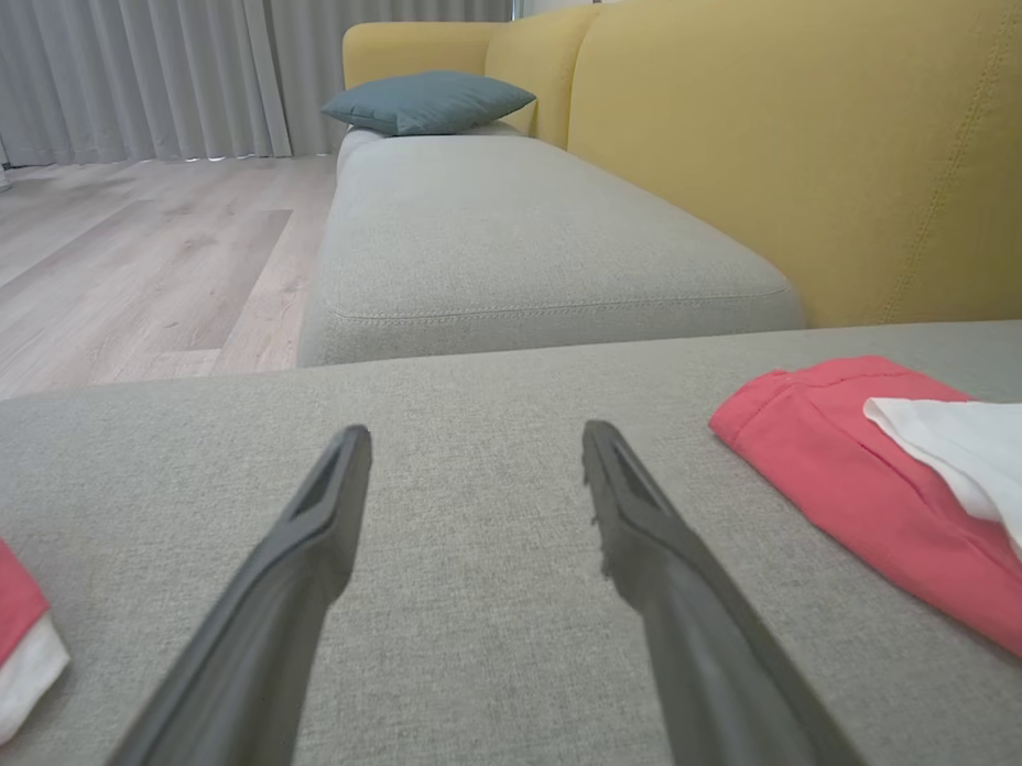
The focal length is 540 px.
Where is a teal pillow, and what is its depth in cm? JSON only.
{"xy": [442, 101], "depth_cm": 148.4}
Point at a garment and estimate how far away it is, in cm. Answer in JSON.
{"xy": [794, 423], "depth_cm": 23.9}
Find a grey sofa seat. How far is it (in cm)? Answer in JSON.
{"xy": [133, 478], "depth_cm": 25.9}
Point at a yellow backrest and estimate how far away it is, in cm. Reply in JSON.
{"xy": [906, 123], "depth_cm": 50.3}
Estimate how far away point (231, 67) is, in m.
3.057
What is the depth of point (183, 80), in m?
3.046
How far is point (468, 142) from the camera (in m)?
1.271
